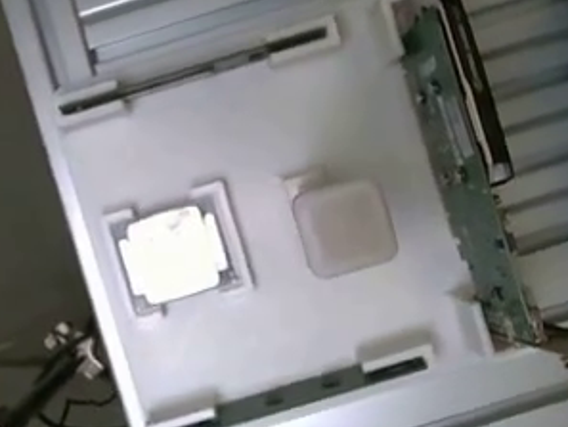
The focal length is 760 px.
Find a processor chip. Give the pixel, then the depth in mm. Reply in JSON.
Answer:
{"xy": [169, 255], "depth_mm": 368}

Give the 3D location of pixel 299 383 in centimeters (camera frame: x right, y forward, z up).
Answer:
(0.7, 38.4, -8.6)

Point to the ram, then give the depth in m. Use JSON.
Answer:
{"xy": [469, 207], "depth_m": 0.336}

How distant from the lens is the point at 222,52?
358mm

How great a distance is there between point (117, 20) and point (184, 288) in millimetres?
143

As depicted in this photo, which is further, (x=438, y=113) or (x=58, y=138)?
(x=58, y=138)

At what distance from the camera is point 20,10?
0.378 meters

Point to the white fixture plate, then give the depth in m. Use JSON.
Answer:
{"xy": [264, 108], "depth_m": 0.380}

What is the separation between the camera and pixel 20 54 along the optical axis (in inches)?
14.93

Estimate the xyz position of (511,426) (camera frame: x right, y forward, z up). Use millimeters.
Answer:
(117, 398, -109)

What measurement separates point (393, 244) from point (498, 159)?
92 mm

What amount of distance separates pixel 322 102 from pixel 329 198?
0.148m

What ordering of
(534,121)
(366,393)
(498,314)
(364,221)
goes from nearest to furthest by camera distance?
(364,221) → (498,314) → (366,393) → (534,121)

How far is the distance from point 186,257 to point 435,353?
13.4 centimetres

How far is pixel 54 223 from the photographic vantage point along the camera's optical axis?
1.184m

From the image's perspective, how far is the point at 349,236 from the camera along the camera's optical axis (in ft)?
0.794

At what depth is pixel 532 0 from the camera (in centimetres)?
39.0

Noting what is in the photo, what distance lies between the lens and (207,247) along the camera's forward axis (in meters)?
0.369

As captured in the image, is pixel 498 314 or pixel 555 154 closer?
pixel 498 314

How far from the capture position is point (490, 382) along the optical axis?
396 millimetres
